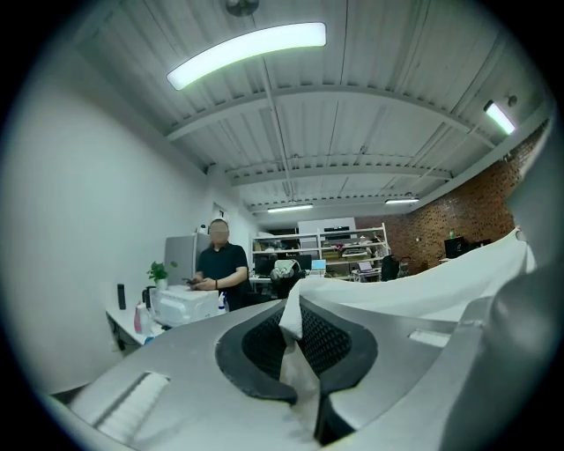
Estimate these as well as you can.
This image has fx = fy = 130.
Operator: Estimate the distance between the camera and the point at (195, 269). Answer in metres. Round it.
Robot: 1.1 meters from the camera.
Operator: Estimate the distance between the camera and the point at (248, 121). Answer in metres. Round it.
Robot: 1.3 meters from the camera.
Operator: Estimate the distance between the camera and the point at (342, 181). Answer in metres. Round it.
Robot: 2.8 meters from the camera.
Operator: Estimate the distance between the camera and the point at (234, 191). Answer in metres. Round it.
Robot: 2.6 meters from the camera.
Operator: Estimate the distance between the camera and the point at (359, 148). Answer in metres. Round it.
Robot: 1.8 meters from the camera.
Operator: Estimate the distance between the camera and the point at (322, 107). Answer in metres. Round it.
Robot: 1.2 meters from the camera.
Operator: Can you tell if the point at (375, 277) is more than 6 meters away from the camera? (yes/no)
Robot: no
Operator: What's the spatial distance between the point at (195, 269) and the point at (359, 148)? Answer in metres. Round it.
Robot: Best guess: 2.7 meters.
